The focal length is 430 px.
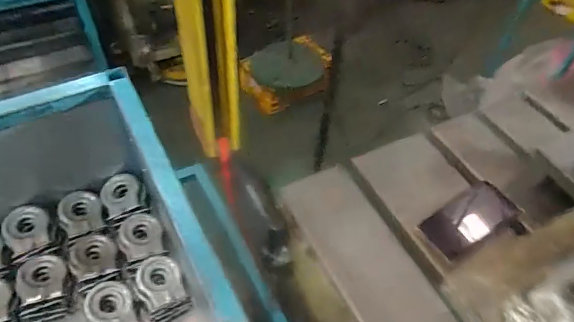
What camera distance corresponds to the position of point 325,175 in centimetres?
66.7

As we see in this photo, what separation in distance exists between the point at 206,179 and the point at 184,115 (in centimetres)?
115.6

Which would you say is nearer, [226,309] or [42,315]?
[226,309]

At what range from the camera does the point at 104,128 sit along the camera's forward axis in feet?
3.309

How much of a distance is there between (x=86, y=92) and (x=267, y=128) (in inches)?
61.18

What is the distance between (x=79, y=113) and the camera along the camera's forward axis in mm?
986

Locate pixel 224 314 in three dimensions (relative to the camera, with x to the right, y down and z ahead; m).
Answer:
(-0.085, 0.209, 0.589)

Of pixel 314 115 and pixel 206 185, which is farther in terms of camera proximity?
pixel 314 115

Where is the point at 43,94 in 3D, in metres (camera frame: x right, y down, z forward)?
(-0.445, -0.121, 0.788)

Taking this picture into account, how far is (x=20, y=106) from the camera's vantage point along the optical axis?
77.6 cm

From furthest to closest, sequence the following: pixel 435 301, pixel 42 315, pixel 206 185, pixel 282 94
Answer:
pixel 282 94, pixel 206 185, pixel 42 315, pixel 435 301

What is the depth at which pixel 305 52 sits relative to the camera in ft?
6.638

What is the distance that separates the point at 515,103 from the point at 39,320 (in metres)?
1.061

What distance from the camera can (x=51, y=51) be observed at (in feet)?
6.572

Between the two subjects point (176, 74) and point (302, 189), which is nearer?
point (302, 189)

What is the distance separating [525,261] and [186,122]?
6.378 feet

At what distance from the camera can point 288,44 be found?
2.042 meters

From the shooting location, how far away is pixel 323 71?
2.101m

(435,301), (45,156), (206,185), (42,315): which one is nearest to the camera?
(435,301)

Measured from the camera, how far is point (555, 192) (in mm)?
655

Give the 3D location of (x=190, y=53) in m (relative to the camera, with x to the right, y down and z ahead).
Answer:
(-0.121, -0.134, 0.539)

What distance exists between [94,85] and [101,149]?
0.256 metres

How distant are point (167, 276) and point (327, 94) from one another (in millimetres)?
1442
